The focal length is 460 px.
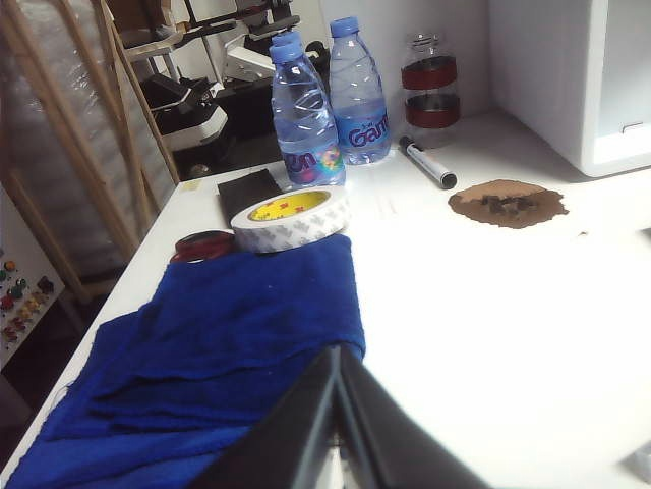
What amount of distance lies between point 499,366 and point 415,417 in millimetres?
59

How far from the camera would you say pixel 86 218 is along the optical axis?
1148 millimetres

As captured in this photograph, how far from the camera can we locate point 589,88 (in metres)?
0.372

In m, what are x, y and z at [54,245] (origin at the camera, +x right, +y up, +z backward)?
(-0.705, 0.002, -1.170)

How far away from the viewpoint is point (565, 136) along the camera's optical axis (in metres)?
0.425

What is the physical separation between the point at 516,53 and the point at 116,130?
1.050m

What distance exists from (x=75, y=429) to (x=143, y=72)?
5.106 ft

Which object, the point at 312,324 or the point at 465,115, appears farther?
the point at 465,115

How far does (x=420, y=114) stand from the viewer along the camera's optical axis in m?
0.566

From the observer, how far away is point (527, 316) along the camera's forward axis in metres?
0.296

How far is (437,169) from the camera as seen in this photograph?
484mm

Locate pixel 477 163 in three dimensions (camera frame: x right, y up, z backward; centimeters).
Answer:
(15.5, 8.9, -50.0)

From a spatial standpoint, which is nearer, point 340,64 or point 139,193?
point 340,64

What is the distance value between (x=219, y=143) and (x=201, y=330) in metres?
1.132

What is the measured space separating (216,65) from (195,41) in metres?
0.119

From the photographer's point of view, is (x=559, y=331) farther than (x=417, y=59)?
No

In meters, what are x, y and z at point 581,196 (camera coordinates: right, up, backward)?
(0.212, 0.042, -0.397)

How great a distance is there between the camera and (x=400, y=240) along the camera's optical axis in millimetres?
404

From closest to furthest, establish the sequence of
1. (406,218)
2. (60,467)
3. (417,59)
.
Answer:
(60,467)
(406,218)
(417,59)

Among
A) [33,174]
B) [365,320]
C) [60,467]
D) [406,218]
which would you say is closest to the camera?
[60,467]

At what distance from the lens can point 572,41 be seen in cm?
37.8

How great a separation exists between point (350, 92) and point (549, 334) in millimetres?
360

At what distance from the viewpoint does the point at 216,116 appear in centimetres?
134.7
